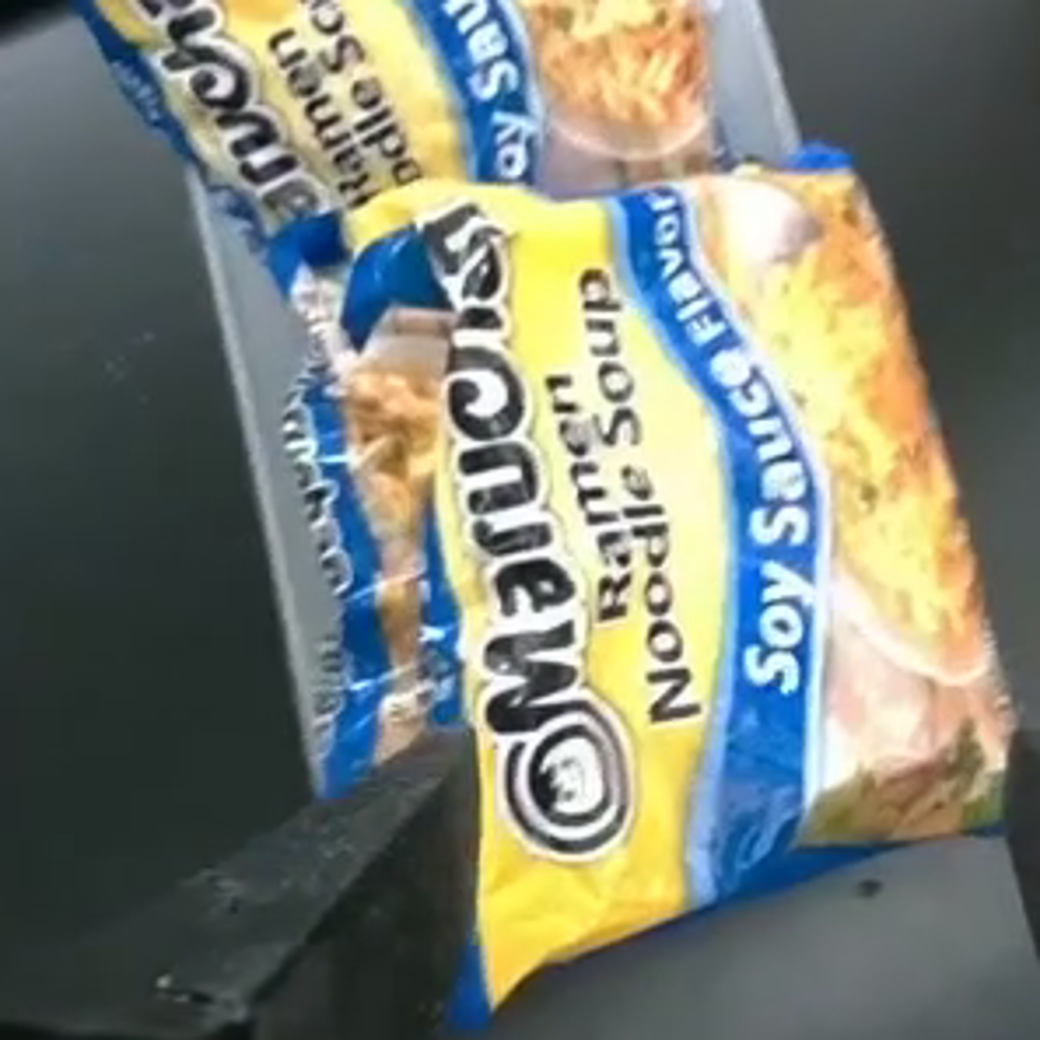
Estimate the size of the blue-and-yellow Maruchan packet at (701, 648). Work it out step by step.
True span ≈ 10.7 cm
Endpoints: (616, 197), (748, 892)
Span in pixels = sqrt((748 - 616)^2 + (892 - 197)^2) = 707 px
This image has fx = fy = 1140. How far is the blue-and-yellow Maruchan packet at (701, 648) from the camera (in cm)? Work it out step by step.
Distance = focal length * true span / span in pixels = 1140 * 10.7 / 707 = 17.3 cm
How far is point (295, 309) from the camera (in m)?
0.218
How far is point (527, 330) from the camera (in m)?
0.164
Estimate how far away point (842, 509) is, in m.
0.185
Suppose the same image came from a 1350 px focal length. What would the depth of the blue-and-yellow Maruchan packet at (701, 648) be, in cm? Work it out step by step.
Distance = focal length * true span / span in pixels = 1350 * 10.7 / 707 = 20.4 cm
